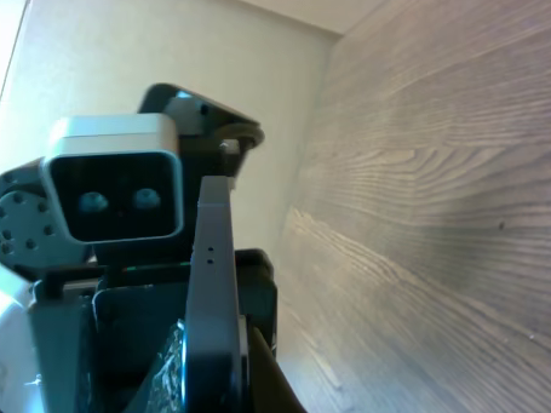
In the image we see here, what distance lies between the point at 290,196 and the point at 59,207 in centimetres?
72.0

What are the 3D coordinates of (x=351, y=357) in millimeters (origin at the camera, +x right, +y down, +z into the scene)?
(83, 167, 447)

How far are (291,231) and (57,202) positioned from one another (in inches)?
25.75

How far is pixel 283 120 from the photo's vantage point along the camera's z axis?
2.801 ft

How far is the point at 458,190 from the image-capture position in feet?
1.152

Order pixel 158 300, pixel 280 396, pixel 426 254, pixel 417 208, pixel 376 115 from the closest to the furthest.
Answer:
pixel 280 396
pixel 158 300
pixel 426 254
pixel 417 208
pixel 376 115

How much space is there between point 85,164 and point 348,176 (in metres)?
0.485

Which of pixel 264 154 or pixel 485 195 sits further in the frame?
pixel 264 154

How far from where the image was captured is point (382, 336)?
1.322 feet

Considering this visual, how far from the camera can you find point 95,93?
78.4cm

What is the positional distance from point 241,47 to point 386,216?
54.0 cm

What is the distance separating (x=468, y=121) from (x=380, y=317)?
20.3 centimetres

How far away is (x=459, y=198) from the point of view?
347 millimetres

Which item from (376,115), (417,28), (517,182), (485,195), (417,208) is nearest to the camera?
(517,182)

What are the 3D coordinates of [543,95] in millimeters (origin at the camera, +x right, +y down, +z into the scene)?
(184, -78, 293)

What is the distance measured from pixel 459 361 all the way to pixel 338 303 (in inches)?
8.35

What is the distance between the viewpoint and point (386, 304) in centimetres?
40.9

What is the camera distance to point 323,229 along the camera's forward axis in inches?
24.37

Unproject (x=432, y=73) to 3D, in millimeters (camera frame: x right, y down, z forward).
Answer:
(165, -141, 433)

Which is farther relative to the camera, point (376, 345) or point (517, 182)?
point (376, 345)

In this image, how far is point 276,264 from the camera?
81.1cm

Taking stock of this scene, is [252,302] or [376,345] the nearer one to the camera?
[252,302]

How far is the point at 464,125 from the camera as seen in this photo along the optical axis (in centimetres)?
36.5
